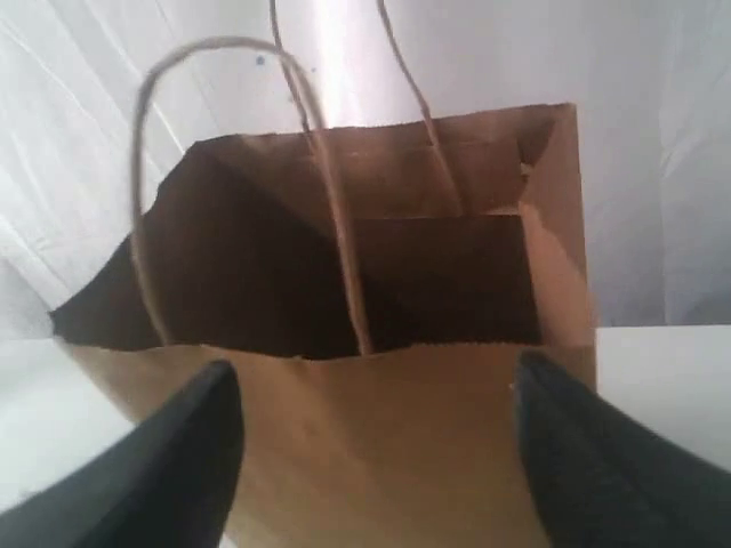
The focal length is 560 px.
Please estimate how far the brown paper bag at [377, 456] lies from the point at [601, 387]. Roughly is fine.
0.29 metres

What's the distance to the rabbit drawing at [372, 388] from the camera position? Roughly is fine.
I don't see the rabbit drawing anywhere in the frame.

